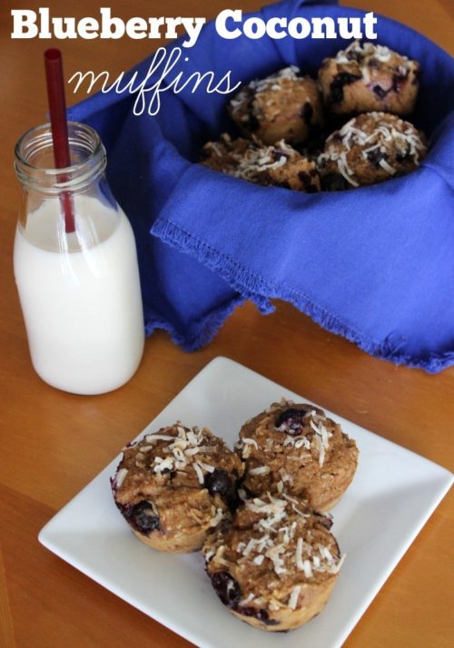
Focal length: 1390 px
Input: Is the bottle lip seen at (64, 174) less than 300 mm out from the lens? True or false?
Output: False
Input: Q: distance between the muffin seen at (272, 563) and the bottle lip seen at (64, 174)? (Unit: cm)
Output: 20.2 cm
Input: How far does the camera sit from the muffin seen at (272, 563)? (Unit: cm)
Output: 60.3 cm
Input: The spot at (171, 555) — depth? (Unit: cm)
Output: 64.8 cm
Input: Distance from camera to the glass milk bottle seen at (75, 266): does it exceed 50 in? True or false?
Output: False
